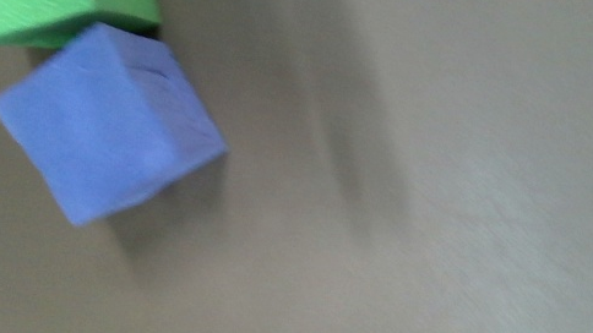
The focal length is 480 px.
Query: How broad is the purple block at pixel 108,118?
Result: around 7.8 centimeters
Query: the depth at the purple block at pixel 108,118?
Result: around 19.0 centimeters
